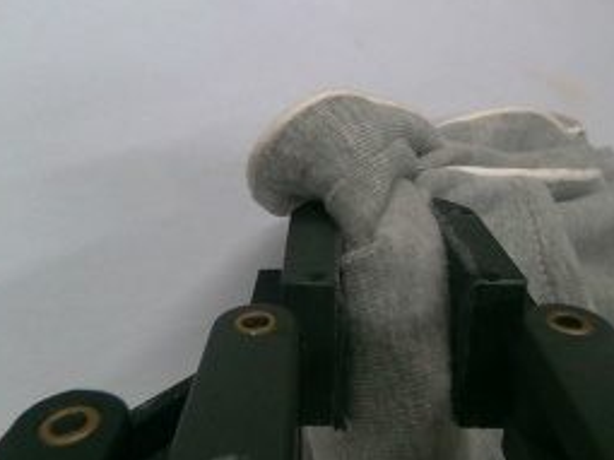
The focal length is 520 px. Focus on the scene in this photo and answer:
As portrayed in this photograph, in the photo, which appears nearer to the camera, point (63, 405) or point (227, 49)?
point (63, 405)

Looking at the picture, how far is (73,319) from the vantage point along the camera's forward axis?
0.424 feet

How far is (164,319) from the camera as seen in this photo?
0.445ft

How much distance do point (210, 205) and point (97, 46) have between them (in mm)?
69

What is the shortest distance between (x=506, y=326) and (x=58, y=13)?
0.173m

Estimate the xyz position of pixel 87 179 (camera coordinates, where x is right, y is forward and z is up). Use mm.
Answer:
(-62, 149, 14)

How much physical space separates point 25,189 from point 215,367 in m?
0.104

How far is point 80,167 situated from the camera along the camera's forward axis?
0.150 m

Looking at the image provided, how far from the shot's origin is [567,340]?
0.223 ft

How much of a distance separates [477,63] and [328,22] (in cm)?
7.2

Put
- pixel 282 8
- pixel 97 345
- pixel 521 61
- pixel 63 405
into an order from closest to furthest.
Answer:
pixel 63 405 → pixel 97 345 → pixel 282 8 → pixel 521 61

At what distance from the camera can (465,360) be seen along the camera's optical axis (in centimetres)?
8.0

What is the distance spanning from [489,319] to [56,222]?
0.114 m

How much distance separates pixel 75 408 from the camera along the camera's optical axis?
0.204 ft

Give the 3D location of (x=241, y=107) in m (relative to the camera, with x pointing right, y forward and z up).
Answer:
(-0.022, 0.180, 0.042)

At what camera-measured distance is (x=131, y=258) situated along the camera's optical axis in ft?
0.464

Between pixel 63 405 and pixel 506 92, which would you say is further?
pixel 506 92

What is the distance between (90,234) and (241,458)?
0.345 feet

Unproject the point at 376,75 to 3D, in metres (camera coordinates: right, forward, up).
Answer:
(0.028, 0.210, 0.062)

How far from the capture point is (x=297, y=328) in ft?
0.239

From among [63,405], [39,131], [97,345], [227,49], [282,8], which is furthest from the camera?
[282,8]

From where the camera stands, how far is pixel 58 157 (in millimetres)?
150

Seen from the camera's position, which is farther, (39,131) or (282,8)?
(282,8)
